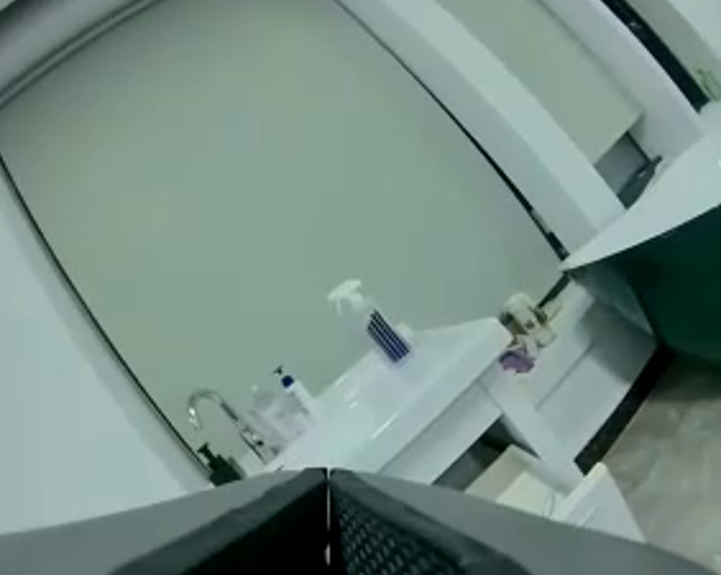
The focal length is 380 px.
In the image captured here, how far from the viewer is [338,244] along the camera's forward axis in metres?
1.353

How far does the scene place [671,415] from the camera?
1.069m

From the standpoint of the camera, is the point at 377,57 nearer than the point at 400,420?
No

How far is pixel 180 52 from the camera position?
1.346m

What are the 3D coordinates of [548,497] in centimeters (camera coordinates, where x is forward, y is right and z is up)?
(57.7, 32.0, -35.2)

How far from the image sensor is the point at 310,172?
1373 mm

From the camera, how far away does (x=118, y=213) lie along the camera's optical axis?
121.0cm

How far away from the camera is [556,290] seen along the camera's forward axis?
1.512 meters

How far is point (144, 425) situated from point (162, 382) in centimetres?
18.0

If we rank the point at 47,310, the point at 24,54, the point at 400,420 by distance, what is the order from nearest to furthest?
the point at 400,420, the point at 47,310, the point at 24,54

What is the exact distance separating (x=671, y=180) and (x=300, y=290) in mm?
1520

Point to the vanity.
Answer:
(405,399)

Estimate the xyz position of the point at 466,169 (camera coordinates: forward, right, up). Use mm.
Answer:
(1509, 432, 474)

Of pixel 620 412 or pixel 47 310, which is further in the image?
pixel 620 412

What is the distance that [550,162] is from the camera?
1.345 m

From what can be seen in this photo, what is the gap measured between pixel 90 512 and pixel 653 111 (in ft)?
9.554

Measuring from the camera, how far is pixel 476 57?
137.1cm

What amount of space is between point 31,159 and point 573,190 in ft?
6.834
